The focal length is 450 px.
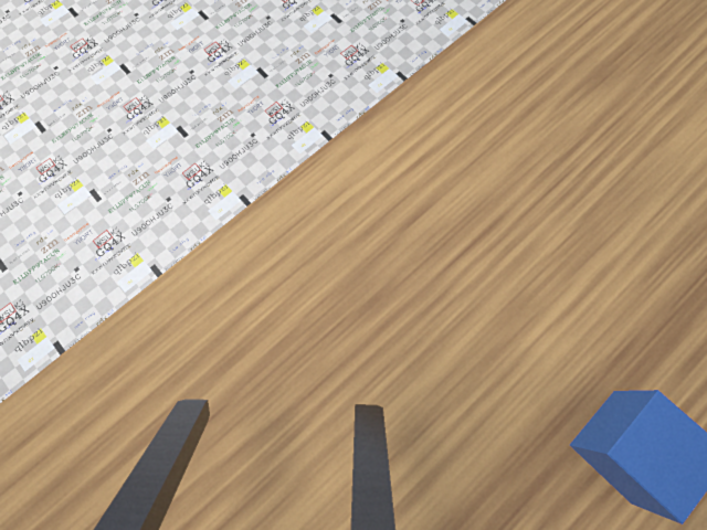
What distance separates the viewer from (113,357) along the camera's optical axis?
0.638 ft

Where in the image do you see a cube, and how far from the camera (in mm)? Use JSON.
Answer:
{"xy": [647, 452], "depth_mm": 152}

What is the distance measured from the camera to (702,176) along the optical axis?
0.700 ft

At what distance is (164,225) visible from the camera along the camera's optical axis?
3.951 ft

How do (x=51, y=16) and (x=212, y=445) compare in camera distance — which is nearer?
(x=212, y=445)

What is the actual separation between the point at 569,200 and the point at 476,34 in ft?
0.341

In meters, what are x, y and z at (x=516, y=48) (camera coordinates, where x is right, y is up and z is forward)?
(0.086, 0.115, 0.236)

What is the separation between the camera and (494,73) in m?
0.232

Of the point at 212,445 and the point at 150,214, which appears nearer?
the point at 212,445

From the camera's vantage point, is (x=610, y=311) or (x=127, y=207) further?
(x=127, y=207)

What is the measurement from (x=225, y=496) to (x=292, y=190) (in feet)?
0.445

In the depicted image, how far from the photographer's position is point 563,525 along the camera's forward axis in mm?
173

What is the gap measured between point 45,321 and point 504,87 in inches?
50.13

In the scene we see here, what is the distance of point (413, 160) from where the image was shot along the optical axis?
21.9cm

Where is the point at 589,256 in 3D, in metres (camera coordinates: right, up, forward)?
(0.108, 0.004, 0.203)

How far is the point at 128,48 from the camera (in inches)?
54.12

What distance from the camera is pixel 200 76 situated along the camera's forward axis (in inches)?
52.72

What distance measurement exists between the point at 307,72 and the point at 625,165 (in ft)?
4.160
